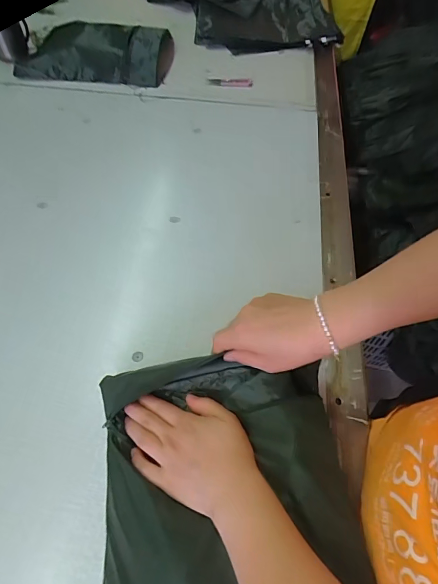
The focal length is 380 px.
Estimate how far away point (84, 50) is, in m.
0.842
